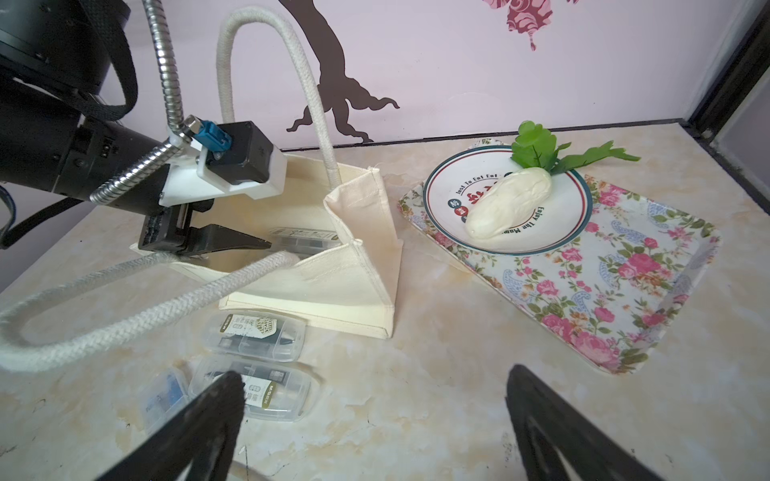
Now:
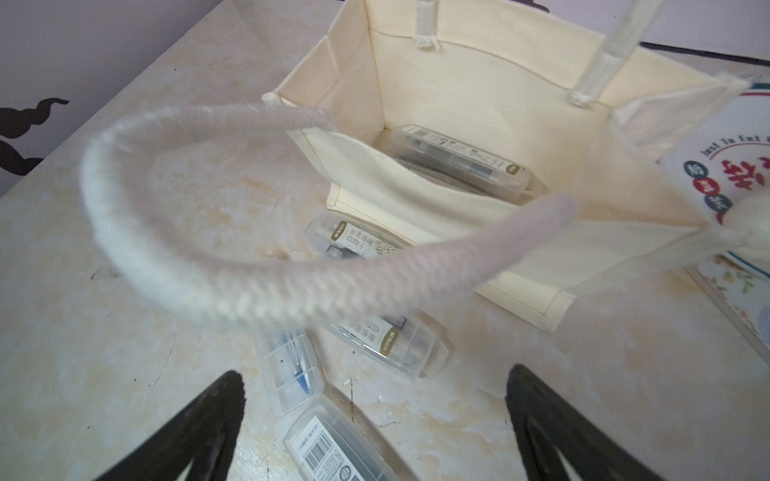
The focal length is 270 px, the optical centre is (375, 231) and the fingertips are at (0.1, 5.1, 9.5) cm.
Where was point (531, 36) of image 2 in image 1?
[303, 167]
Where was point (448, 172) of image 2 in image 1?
[299, 251]
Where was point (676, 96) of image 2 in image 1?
[353, 182]
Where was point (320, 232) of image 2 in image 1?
[212, 331]
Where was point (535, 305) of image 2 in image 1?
[376, 323]
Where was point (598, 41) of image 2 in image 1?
[322, 164]
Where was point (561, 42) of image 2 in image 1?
[313, 166]
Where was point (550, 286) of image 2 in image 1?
[375, 305]
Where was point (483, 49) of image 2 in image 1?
[294, 177]
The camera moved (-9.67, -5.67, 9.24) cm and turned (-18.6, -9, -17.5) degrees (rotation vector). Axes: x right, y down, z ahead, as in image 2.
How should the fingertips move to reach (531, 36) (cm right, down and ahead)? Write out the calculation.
Match in image 1: (303, 167)
Lens distortion: small
Corrected for the turn = (303, 167) rotated by (18.6, 9, 17.5) degrees = (379, 51)
Disparity in x = 379 - 531 = -152 px
Pixels from centre = 379 - 375 = 4 px
Depth = (focal length * move right - pixels from centre * move ahead) / disparity = (270 * (-9.67) - 4 * 9.24) / (-152) = (-2610.9 - 36.96) / (-152) = -2647.86 / (-152) = 17.4 cm
Right of the camera ≈ 10.2 cm
Down from the camera ≈ -11.8 cm
From the fingertips = (right, down, depth) - fingertips = (10.2, -11.8, 17.4) - (0.1, 5.1, 9.5) = (10.1, -16.9, 7.9) cm
Between the fingers? no
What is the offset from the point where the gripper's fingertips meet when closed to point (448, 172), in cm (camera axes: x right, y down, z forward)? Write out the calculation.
Match in image 1: (299, 251)
Lens distortion: small
Corrected for the turn = (299, 251) rotated by (18.6, 9, 17.5) degrees = (352, 146)
Disparity in x = 352 - 448 = -96 px
Pixels from centre = 352 - 375 = -23 px
Depth = (focal length * move right - pixels from centre * move ahead) / disparity = (270 * (-9.67) - (-23) * 9.24) / (-96) = (-2610.9 - (-212.52)) / (-96) = -2398.38 / (-96) = 25.0 cm
Right of the camera ≈ 6.8 cm
Down from the camera ≈ -5.1 cm
From the fingertips = (right, down, depth) - fingertips = (6.8, -5.1, 25.0) - (0.1, 5.1, 9.5) = (6.7, -10.2, 15.5) cm
Between the fingers? no
